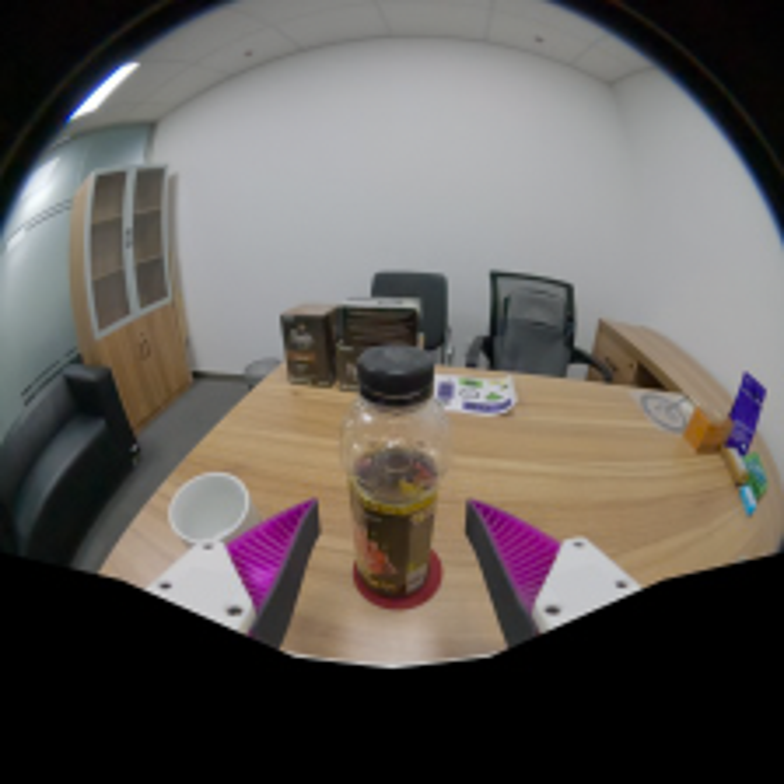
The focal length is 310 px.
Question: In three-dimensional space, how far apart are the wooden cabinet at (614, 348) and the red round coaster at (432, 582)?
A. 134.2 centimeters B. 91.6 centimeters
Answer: A.

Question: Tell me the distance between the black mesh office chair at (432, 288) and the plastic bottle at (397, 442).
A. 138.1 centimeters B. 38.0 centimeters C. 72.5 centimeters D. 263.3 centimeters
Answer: A.

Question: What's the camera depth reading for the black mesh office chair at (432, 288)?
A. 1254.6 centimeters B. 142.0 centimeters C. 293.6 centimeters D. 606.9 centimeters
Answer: B.

